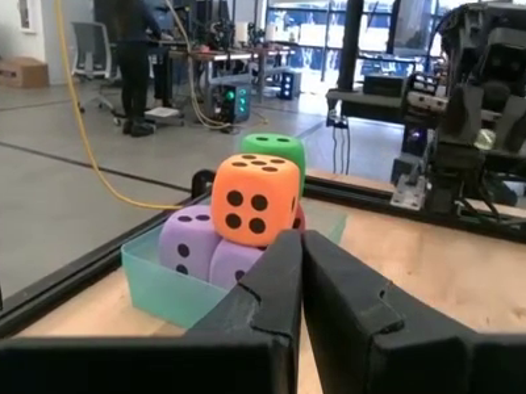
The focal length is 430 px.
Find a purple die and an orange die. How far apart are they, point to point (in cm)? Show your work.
Purple die: pixel (191, 239), depth ≈ 45.5 cm
Orange die: pixel (258, 179), depth ≈ 41.2 cm
Gap across the image ≈ 9.7 cm
Depth gap = 45.5 - 41.2 = 4.3 cm
Straight-line distance = sqrt(gap across the image^2 + depth gap^2) = sqrt(9.7^2 + 4.3^2) = 10.6 cm
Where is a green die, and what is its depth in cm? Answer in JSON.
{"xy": [280, 146], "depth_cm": 50.8}
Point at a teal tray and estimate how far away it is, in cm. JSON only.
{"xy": [170, 294], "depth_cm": 43.4}
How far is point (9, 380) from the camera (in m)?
0.036
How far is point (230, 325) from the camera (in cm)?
6.1
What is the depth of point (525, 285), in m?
0.567
